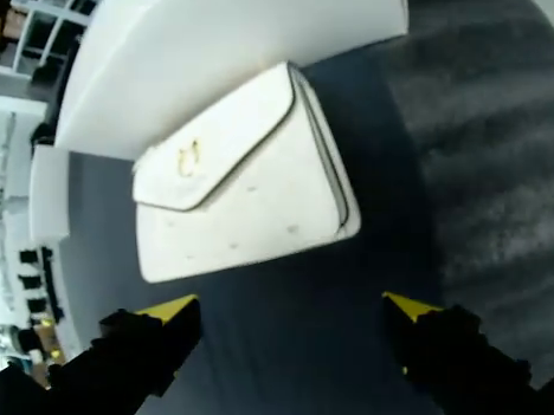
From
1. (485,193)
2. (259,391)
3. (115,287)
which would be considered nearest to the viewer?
(485,193)

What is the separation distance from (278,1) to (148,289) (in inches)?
15.06

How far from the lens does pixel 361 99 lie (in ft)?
0.59

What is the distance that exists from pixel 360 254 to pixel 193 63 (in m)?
0.21

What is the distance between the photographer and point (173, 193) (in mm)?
189

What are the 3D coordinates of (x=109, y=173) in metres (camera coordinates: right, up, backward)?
(-0.334, 0.067, -0.417)

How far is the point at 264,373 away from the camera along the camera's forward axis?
0.726 feet

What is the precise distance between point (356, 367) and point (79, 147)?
38.6 cm

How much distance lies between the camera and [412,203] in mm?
161

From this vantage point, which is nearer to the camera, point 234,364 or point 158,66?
point 158,66

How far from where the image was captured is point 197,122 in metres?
0.19

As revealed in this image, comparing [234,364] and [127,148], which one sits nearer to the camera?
[234,364]

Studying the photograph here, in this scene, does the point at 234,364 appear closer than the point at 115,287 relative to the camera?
Yes

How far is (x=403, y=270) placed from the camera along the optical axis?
16.3 cm

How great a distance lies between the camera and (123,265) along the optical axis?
375mm

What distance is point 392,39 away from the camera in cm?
16.4

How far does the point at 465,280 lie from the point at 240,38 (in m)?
0.25

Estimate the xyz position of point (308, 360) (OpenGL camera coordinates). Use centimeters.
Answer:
(2.7, -13.9, -19.8)

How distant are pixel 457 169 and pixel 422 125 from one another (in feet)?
0.14

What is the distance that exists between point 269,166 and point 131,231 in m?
0.31

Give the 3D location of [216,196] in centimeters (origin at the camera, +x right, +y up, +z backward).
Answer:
(-4.2, 0.7, -17.1)

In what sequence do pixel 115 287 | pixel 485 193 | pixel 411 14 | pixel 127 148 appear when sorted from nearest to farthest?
pixel 485 193, pixel 411 14, pixel 127 148, pixel 115 287

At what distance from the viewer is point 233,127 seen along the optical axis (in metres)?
0.16
